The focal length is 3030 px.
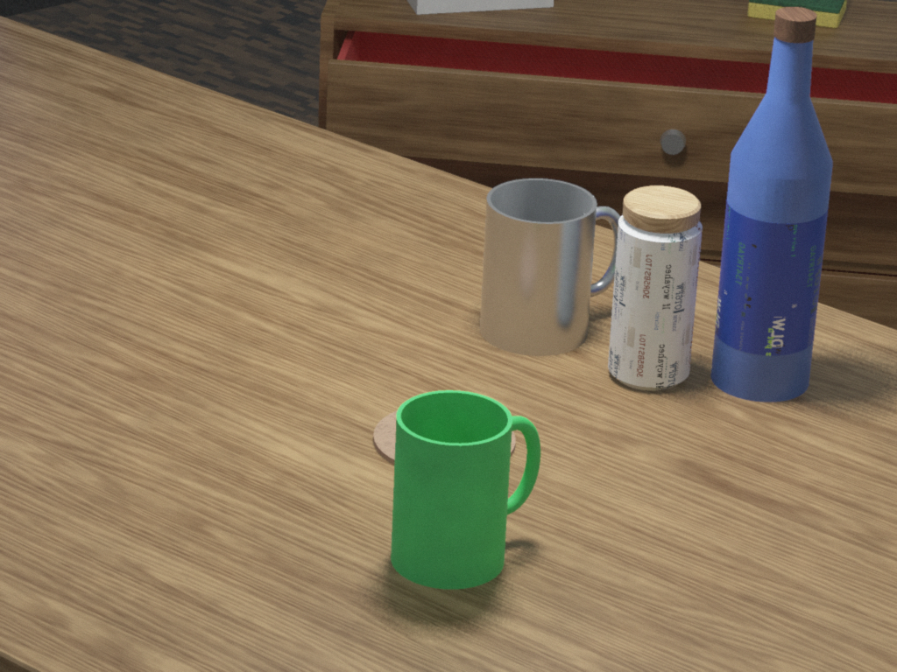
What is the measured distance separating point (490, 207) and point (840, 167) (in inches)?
40.06

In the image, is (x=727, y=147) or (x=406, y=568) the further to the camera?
(x=727, y=147)

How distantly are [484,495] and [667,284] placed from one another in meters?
0.322

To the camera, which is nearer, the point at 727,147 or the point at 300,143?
the point at 300,143

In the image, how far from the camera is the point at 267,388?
2.295 m

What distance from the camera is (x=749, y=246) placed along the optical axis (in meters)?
2.258

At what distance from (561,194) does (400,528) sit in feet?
1.426

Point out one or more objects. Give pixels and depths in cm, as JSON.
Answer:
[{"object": "mug", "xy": [455, 487], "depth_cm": 201.1}]

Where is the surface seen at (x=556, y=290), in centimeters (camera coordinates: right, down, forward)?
(8.4, -3.6, 233.9)

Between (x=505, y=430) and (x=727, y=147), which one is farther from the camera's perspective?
(x=727, y=147)

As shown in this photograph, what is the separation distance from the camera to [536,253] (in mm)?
2323

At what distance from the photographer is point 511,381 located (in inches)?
91.39

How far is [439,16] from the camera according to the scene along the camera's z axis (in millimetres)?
3376

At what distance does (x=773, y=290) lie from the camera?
2.266 m

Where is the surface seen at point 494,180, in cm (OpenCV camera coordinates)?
(5.2, -17.5, 341.5)

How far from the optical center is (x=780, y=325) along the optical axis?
228.0 centimetres

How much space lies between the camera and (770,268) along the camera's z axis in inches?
88.92

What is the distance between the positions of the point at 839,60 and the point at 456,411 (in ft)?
4.480
